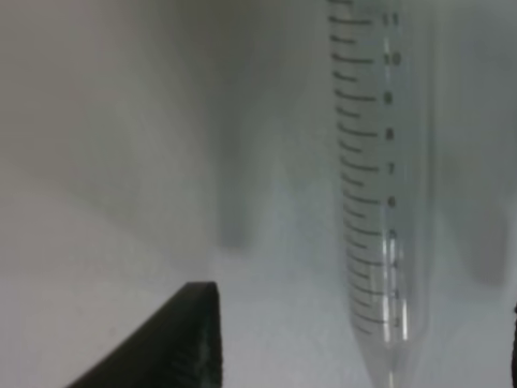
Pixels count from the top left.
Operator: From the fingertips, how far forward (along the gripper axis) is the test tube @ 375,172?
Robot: 0.020 m
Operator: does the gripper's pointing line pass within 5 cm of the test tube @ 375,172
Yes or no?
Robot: yes
